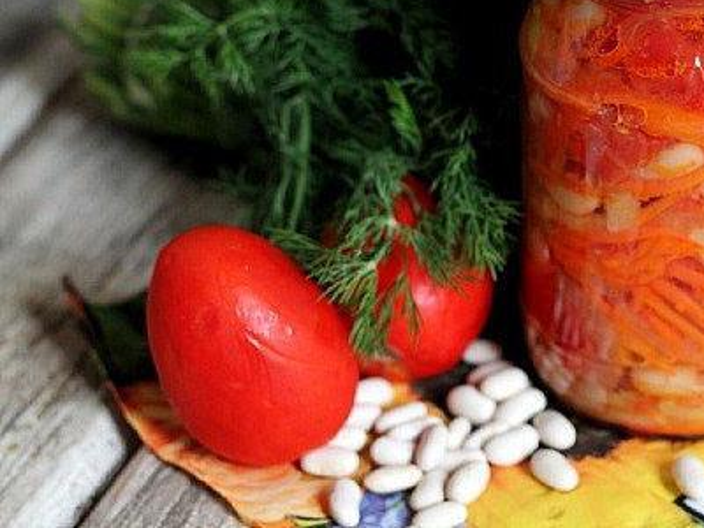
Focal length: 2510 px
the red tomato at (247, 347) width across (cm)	4.7
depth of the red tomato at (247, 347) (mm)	630
